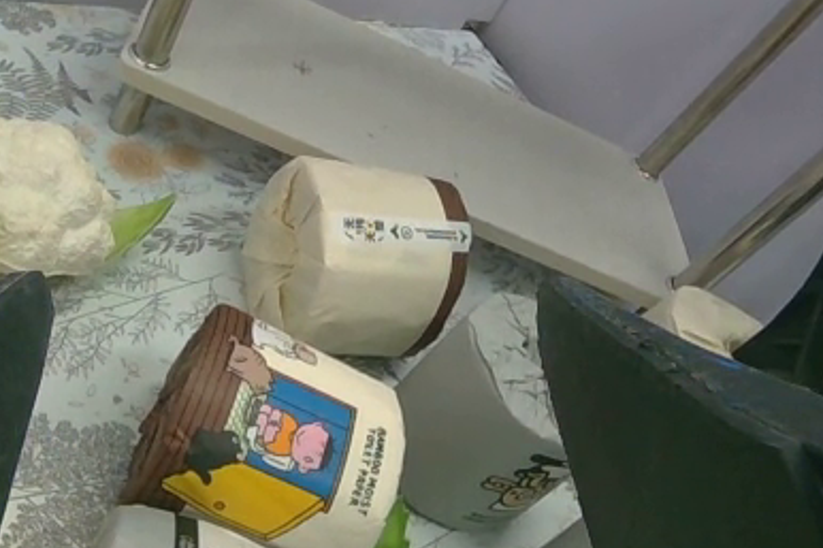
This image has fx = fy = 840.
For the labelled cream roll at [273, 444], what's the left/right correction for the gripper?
Best guess: 1.0 centimeters to the left.
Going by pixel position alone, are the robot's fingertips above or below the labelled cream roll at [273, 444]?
The robot's fingertips appear above the labelled cream roll at [273, 444] in the photo.
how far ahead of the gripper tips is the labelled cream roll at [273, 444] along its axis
7.1 centimeters or so.
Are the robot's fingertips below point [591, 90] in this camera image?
Yes.
